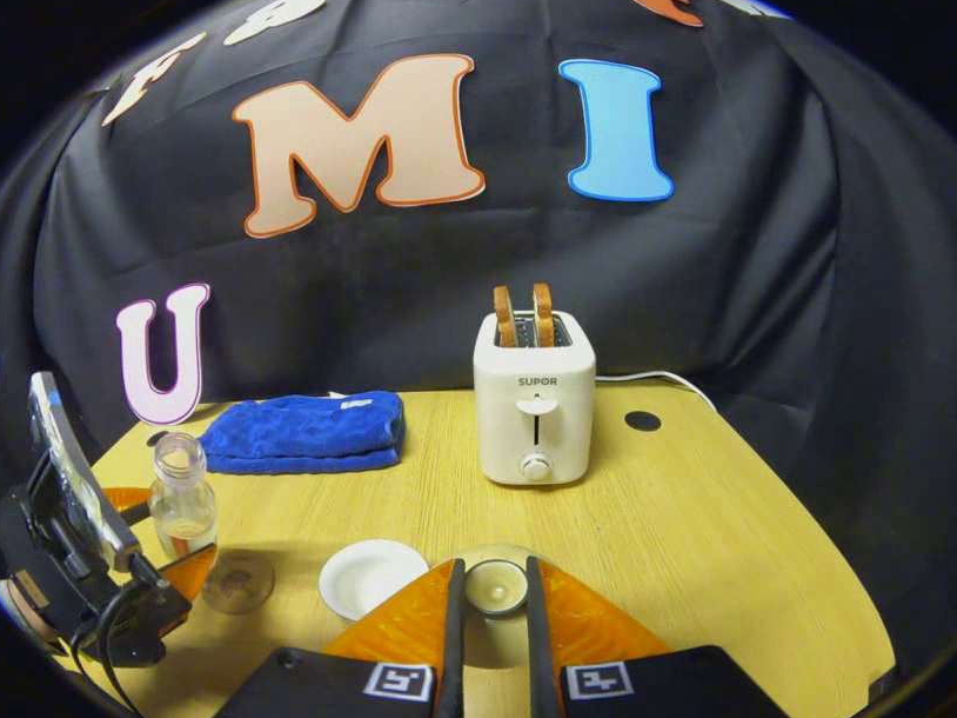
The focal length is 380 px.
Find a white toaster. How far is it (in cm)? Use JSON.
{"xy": [535, 383], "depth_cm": 35.3}
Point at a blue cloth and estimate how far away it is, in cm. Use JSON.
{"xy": [289, 432], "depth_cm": 50.7}
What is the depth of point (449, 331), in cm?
61.3
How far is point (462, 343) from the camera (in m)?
0.623
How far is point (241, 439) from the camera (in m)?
0.485
